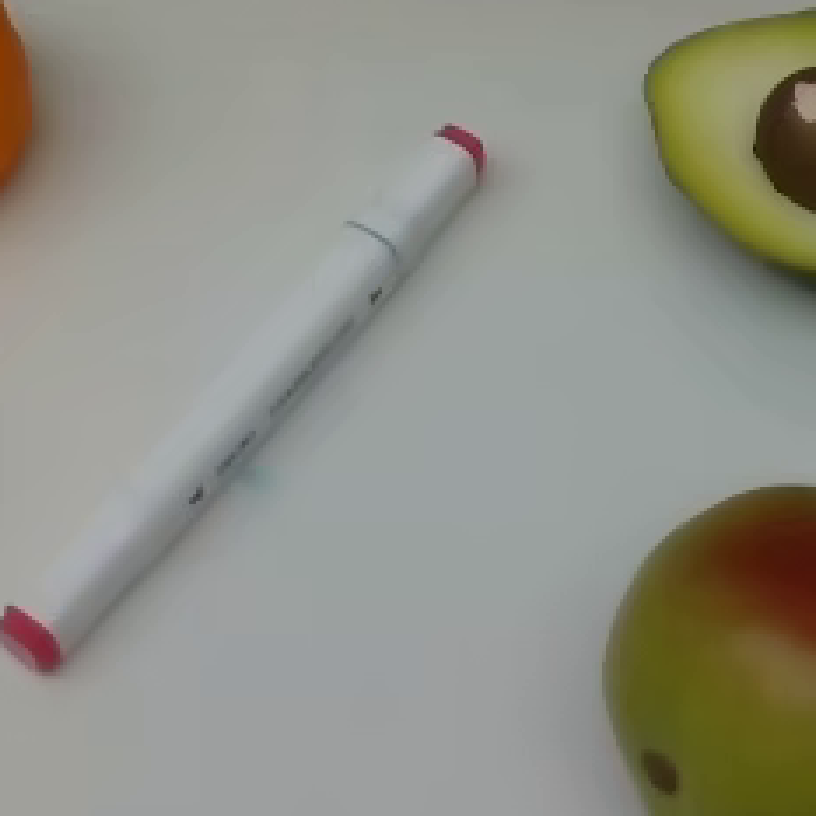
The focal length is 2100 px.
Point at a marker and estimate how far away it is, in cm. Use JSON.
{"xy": [243, 383], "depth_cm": 43.6}
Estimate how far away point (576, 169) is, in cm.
48.5
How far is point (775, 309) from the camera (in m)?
0.454
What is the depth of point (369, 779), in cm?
39.1
